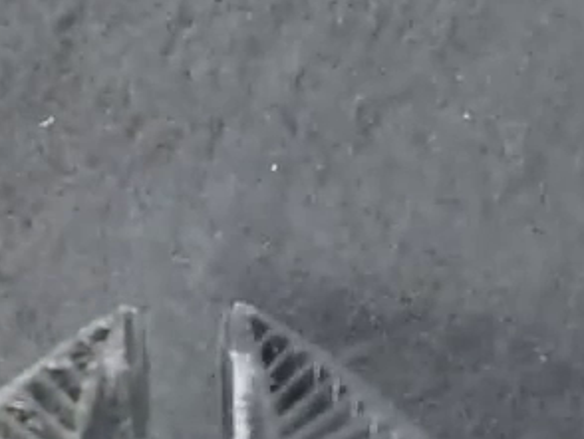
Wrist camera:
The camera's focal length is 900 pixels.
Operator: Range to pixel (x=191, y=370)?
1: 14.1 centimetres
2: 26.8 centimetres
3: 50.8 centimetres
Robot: 1
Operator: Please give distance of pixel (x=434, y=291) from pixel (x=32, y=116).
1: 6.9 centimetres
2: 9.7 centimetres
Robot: 1
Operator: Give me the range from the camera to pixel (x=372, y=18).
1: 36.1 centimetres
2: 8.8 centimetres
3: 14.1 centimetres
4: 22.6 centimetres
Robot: 3
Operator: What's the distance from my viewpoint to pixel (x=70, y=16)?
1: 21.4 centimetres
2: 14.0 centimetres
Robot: 2
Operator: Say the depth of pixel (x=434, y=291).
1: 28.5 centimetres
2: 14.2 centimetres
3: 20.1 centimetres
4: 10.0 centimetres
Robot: 2
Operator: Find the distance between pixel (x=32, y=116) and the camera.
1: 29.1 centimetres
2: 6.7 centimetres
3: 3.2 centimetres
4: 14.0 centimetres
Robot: 4
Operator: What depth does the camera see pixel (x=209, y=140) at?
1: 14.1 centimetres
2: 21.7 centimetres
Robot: 1
